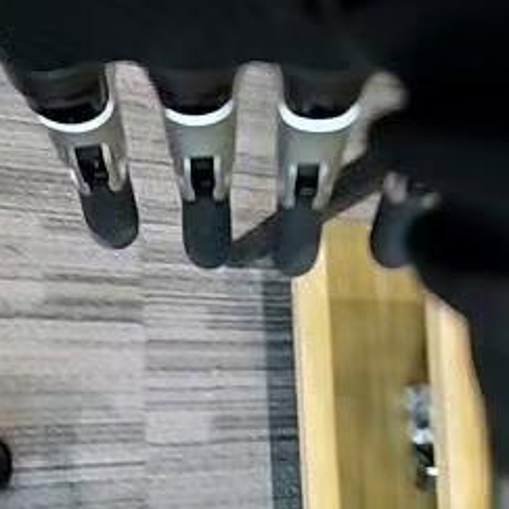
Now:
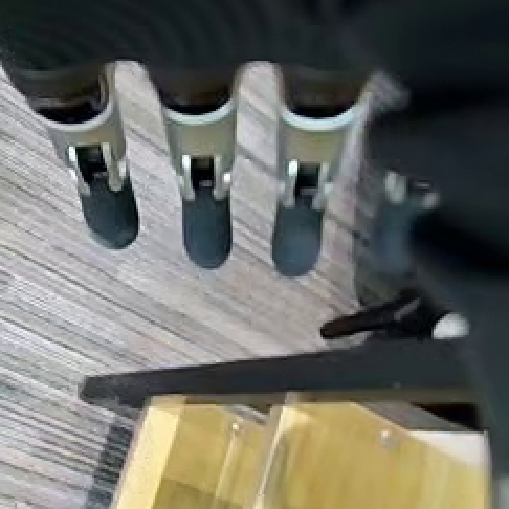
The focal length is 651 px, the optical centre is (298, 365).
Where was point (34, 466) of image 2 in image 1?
[215, 340]
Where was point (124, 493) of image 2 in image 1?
[299, 331]
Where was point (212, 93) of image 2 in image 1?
on the gripper
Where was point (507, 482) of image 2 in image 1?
on the gripper
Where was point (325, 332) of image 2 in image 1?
hidden
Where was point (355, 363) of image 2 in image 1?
hidden
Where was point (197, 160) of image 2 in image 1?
on the gripper
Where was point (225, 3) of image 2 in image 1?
on the gripper
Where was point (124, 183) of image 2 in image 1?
on the gripper
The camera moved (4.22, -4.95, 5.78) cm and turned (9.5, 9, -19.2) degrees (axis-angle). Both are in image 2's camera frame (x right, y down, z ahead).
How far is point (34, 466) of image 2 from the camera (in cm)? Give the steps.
Same point in image 1: (215, 340)
Lens distortion: small
Corrected for the turn = (215, 340) rotated by (-9.5, -9, 19.2) degrees = (104, 403)
Disparity in x = 104 - 34 = 70 px
Pixels from centre = 104 - 298 = -194 px
Depth = (focal length * move right - pixels from centre * move ahead) / disparity = (651 * 4.22 - (-194) * 5.78) / 70 = (2747.22 - (-1121.32)) / 70 = 3868.54 / 70 = 55.3 cm
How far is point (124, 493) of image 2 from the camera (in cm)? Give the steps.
Same point in image 1: (299, 331)
Lens distortion: small
Corrected for the turn = (299, 331) rotated by (-9.5, -9, 19.2) degrees = (191, 423)
Disparity in y = 423 - 493 = -70 px
Pixels from centre = 423 - 365 = 58 px
Depth = (focal length * move down - pixels from centre * move ahead) / disparity = (651 * (-4.95) - 58 * 5.78) / (-70) = (-3222.45 - 335.24) / (-70) = -3557.69 / (-70) = 50.8 cm
